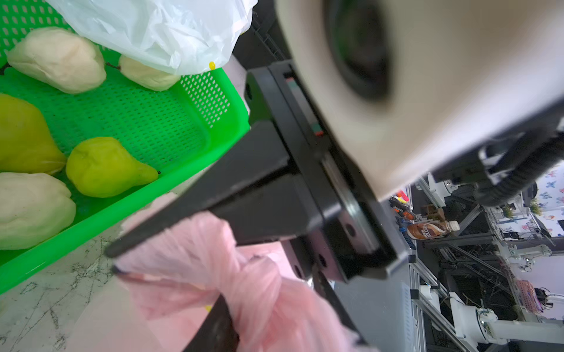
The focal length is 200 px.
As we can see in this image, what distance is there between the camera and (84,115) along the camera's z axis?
0.889 feet

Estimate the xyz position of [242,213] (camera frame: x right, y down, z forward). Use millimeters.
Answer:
(-15, 13, 76)

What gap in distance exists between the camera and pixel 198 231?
0.072m

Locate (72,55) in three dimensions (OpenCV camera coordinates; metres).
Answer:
(-0.249, -0.135, 0.227)

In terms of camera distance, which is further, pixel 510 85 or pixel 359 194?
pixel 359 194

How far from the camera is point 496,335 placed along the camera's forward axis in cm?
76.7

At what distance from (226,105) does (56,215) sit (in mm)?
255

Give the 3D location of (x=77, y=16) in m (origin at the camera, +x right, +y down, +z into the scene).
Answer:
(-0.238, -0.174, 0.221)

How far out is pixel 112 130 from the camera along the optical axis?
0.287m

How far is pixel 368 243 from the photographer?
0.084 m

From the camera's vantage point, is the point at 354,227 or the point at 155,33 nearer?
the point at 354,227

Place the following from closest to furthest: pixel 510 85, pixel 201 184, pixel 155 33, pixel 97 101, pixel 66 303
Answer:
pixel 510 85, pixel 201 184, pixel 66 303, pixel 155 33, pixel 97 101

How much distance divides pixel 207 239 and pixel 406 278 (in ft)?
2.877

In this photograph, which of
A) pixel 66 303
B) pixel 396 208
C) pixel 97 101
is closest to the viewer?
pixel 66 303

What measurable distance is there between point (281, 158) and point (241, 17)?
0.347 meters

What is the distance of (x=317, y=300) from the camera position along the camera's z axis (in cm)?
6.8

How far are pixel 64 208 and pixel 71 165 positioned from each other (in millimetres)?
50

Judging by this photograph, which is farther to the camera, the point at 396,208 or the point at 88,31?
the point at 396,208

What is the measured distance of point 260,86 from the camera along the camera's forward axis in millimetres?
88

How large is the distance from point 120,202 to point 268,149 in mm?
202

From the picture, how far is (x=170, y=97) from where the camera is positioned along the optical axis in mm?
363

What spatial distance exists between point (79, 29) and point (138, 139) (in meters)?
0.136

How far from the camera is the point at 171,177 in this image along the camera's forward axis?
0.772ft
